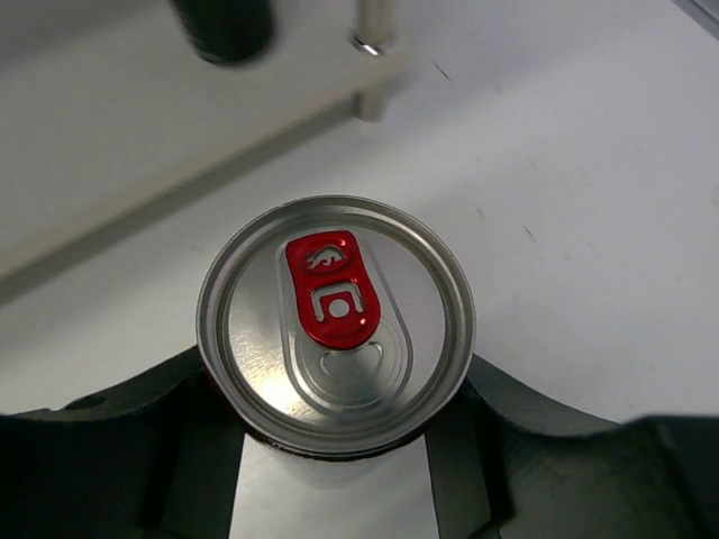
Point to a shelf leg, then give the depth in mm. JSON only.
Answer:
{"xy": [375, 20], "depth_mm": 264}

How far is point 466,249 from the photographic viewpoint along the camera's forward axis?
0.981ft

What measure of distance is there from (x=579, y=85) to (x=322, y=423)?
1.274ft

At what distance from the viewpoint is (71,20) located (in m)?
0.28

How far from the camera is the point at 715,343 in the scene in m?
0.28

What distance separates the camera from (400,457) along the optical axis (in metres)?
0.25

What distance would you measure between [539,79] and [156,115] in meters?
0.30

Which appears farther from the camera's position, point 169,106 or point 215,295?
point 169,106

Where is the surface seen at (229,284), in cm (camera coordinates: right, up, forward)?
(-2.3, -0.2, 8.1)

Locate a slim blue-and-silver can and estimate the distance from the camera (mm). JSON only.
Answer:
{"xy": [335, 320], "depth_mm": 76}

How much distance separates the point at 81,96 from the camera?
0.26 m

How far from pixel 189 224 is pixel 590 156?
0.984 feet

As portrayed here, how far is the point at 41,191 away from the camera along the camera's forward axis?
23.3 centimetres

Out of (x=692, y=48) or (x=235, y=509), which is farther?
(x=692, y=48)

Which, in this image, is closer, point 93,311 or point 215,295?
point 215,295

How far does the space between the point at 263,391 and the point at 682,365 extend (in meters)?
0.29

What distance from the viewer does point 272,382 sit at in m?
0.08

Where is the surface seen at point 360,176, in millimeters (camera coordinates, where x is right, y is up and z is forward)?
(2, 69, 320)

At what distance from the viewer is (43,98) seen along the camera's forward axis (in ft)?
0.85
